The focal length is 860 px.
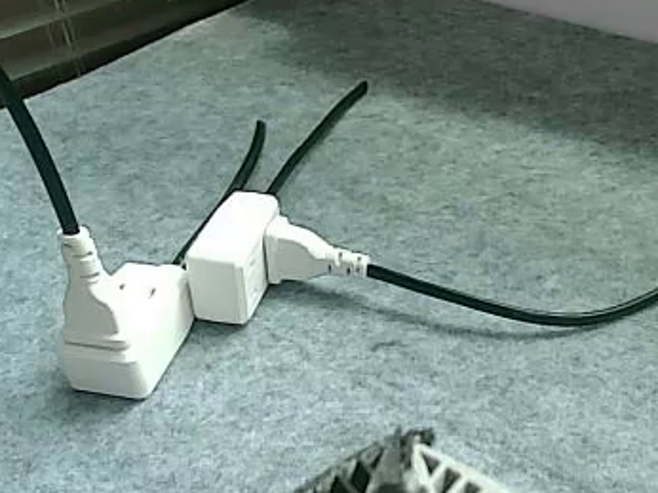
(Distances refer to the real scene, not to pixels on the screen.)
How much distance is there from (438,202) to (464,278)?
0.176ft

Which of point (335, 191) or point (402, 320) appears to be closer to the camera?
point (402, 320)

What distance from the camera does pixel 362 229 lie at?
13.84 inches

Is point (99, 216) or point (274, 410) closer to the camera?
point (274, 410)

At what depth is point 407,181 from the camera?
37.8 centimetres

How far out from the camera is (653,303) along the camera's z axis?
0.295 meters

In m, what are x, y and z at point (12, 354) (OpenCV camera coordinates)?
(-0.108, 0.038, 0.309)

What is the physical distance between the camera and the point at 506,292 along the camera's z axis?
0.310 meters

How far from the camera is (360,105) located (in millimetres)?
438

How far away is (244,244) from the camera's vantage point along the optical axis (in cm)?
30.4

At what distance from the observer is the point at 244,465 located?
25.8 cm

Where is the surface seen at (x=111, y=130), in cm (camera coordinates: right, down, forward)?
(-10.4, -5.5, 44.0)

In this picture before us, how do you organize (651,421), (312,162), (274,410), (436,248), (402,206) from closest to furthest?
(651,421) < (274,410) < (436,248) < (402,206) < (312,162)

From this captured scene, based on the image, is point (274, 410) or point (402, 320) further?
point (402, 320)

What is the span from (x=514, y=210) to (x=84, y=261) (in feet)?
0.567

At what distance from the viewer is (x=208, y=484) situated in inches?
9.99

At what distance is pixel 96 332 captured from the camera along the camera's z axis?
27.6 cm

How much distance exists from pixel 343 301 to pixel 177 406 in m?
0.071

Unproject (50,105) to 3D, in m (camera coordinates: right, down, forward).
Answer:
(-0.140, -0.070, 0.466)

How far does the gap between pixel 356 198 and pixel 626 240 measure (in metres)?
0.114

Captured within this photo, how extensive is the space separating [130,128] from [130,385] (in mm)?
189

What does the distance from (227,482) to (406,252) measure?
12.3 cm

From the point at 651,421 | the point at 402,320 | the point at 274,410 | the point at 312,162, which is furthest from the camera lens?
the point at 312,162
